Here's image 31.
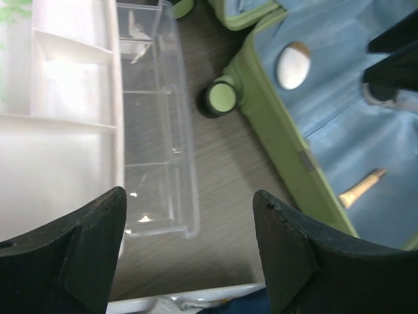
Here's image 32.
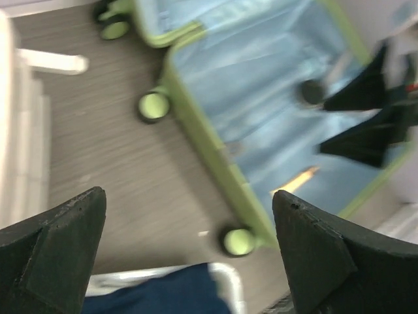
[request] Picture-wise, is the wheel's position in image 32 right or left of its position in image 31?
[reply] left
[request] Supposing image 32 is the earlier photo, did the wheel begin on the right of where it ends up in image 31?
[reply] no
